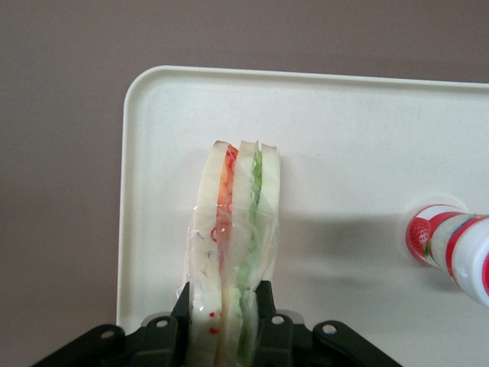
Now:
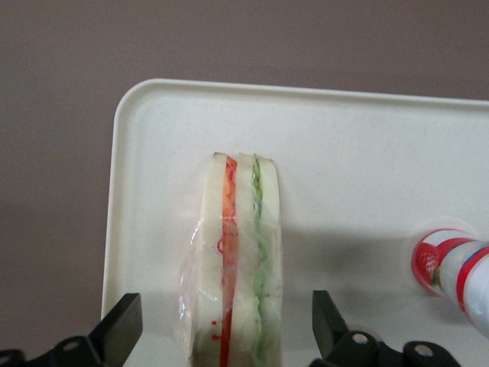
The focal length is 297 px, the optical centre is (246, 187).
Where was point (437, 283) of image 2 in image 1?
[429, 253]
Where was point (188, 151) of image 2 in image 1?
[195, 135]
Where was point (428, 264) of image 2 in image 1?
[421, 236]
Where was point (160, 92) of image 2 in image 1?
[166, 78]
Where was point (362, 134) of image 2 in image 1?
[360, 116]
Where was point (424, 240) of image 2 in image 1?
[418, 215]
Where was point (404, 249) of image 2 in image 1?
[399, 224]
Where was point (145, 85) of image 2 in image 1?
[152, 71]
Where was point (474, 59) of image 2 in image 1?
[467, 42]
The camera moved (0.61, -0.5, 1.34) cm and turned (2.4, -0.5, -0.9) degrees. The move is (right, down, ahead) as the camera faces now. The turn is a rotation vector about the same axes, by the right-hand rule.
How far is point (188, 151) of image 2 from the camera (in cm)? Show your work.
In image 1: (195, 135)
Lens distortion: small
With the camera's turn undone = (195, 135) rotated by (-2.4, 0.5, 0.9) degrees = (199, 147)
Shift in x = 199 - 188 = 11 px
Pixels from centre = 199 - 246 = -47 px
Depth = (focal length · move right - pixels from centre · move ahead) / shift = (297 · 0.61 - (-47) · 1.34) / 11 = (181.17 - (-62.98)) / 11 = 244.15 / 11 = 22.2 cm
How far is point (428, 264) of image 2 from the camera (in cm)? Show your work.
In image 1: (421, 236)
Lens distortion: small
With the camera's turn undone = (421, 236) rotated by (-2.4, 0.5, 0.9) degrees = (425, 252)
Shift in y = 252 - 264 = -12 px
Pixels from centre = 252 - 187 = 65 px
Depth = (focal length · move down - pixels from centre · move ahead) / shift = (297 · (-0.5) - 65 · 1.34) / (-12) = (-148.5 - 87.1) / (-12) = -235.6 / (-12) = 19.6 cm
